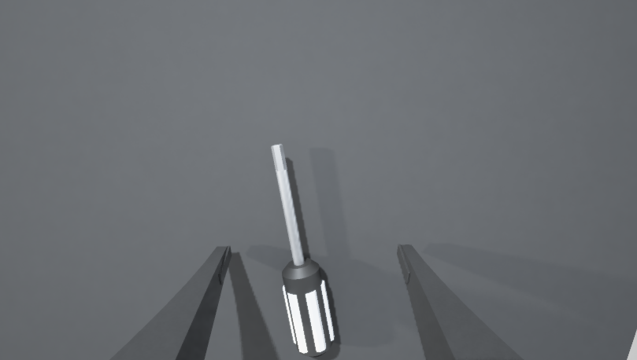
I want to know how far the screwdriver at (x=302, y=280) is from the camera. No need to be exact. 5 in
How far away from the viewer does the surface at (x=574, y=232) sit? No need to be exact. 6 in
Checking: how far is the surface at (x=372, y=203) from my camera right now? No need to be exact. 6 in
